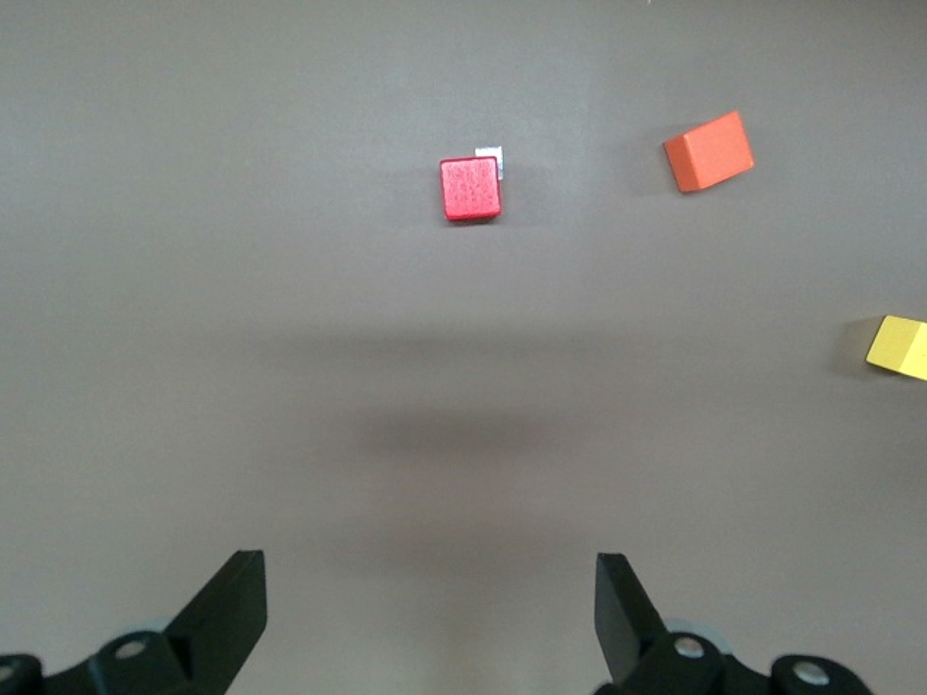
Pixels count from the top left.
Cropping in from just one edge, from which edge, top or bottom, would the yellow cube at (900, 346) survive longer than the red block at (471, 194)?
Answer:
Top
Is the list [the yellow cube at (900, 346), the red block at (471, 194)] already sorted by image x from smallest to largest, with x growing rightward?
Answer:
No
If this shot were displayed unmirrored, unlike a selfie preview, is the red block at (471, 194) on the right or left of the yellow cube at (900, 346)?
Answer:
Left
